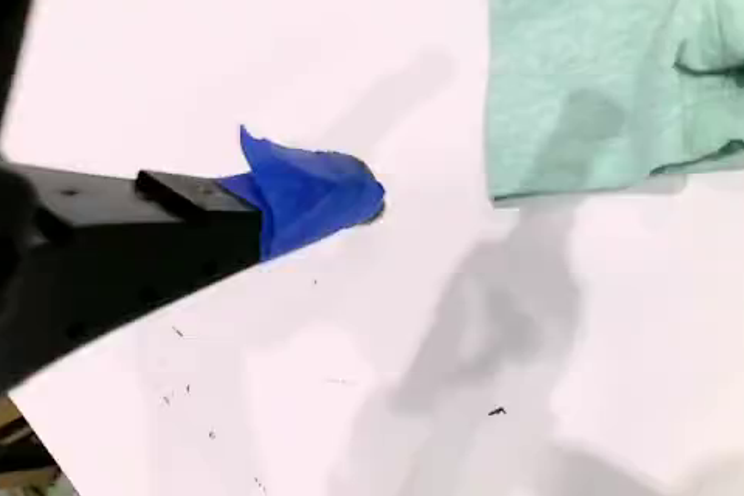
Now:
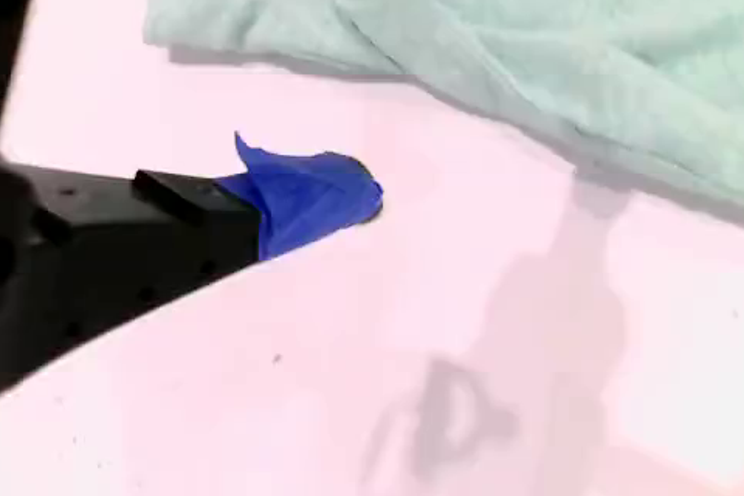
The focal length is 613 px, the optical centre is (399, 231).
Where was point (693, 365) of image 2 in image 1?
out of view
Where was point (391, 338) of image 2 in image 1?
out of view
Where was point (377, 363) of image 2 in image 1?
out of view
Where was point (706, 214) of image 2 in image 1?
out of view
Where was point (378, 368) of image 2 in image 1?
out of view
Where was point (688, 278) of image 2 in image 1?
out of view
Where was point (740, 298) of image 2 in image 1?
out of view
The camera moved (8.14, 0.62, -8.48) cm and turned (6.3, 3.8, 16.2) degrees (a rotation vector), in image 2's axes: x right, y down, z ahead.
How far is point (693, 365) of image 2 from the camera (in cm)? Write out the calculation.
Same point in image 1: out of view, so can't triangulate
Estimated depth ~ 14.4 cm
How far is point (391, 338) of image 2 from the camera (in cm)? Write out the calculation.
Same point in image 1: out of view, so can't triangulate
Estimated depth ~ 19.2 cm
